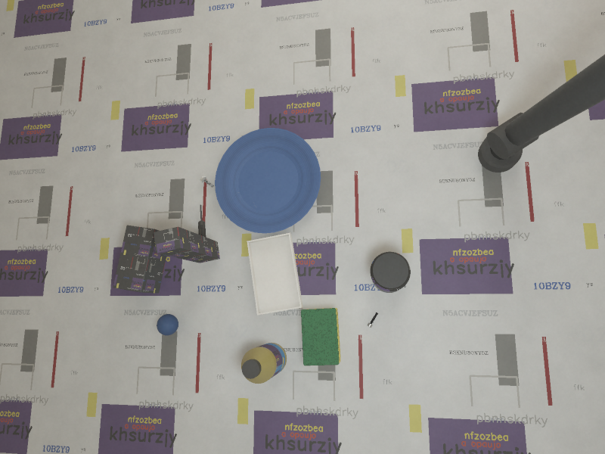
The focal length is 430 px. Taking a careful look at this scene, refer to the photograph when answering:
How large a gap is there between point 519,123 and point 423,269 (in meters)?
0.310

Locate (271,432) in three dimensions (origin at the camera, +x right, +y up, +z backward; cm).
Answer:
(-6.0, -39.4, -82.3)

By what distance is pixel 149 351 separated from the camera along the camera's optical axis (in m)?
0.892

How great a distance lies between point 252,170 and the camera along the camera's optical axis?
91.8 centimetres

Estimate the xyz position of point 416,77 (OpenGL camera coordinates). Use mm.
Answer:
(238, 312, -895)

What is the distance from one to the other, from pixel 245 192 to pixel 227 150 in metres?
0.101

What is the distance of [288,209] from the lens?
885 millimetres

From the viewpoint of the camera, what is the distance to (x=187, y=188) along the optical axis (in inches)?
37.07

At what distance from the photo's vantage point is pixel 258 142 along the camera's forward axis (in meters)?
0.920

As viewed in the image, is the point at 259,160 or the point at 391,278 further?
the point at 259,160

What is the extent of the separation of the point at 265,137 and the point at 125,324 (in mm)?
498

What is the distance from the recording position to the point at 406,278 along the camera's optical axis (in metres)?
0.701

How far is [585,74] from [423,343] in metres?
0.512

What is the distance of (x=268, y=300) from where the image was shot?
865 mm

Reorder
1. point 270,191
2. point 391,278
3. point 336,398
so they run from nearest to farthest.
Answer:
point 391,278
point 336,398
point 270,191

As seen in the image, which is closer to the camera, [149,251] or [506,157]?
[506,157]

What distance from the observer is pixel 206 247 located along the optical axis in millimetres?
836
